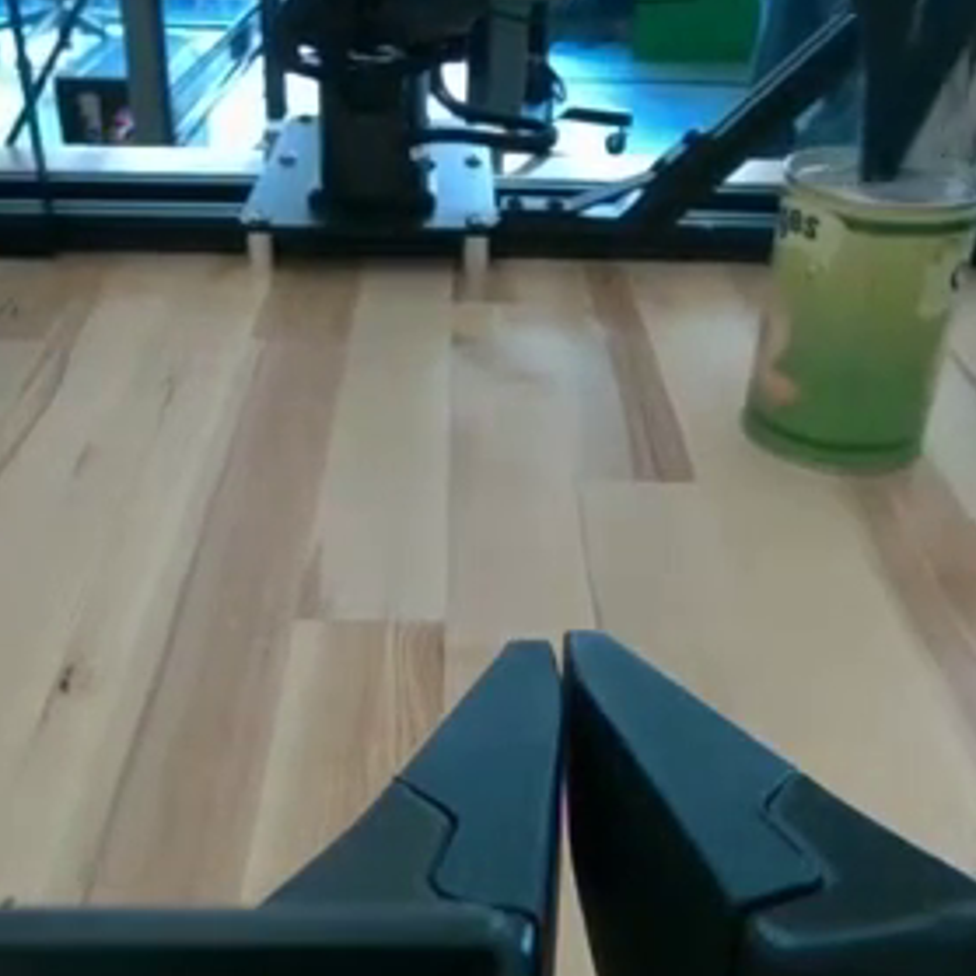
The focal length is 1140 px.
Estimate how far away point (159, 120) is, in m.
1.818
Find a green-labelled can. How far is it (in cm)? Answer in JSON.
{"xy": [876, 236], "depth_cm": 36.0}
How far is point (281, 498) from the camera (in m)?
0.382
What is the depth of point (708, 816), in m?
0.069
